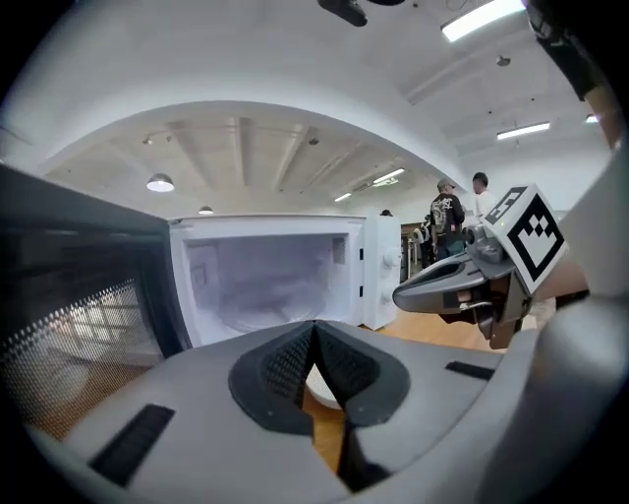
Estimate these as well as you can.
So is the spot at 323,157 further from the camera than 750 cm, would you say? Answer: no
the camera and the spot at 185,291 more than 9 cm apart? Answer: yes
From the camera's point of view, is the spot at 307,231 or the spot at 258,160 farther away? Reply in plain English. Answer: I'd go with the spot at 258,160.
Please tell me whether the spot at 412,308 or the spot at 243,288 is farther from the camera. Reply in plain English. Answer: The spot at 243,288 is the farther one.
